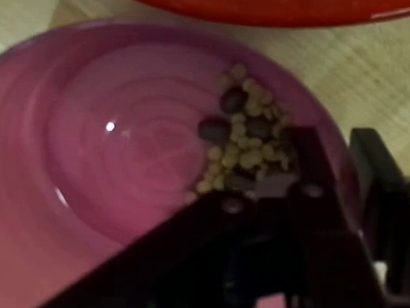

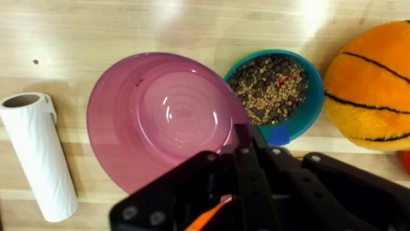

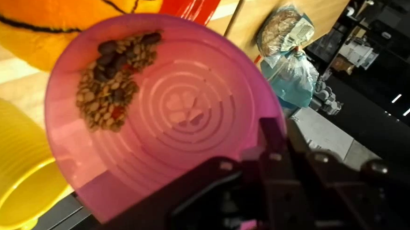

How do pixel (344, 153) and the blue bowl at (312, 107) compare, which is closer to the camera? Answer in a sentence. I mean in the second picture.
The nearer one is the blue bowl at (312, 107).

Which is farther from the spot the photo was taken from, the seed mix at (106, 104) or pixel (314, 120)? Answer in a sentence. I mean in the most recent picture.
Pixel (314, 120), it's more distant.

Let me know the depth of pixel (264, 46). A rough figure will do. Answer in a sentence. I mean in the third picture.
Pixel (264, 46) sits about 888 mm away.

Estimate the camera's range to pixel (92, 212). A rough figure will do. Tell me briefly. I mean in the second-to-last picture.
Somewhere near 450 mm.

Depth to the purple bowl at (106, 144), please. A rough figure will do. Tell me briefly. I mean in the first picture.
About 204 mm from the camera.

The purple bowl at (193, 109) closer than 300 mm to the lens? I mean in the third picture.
Yes

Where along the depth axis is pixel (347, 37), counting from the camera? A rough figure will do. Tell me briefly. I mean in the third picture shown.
4593 mm, roughly.

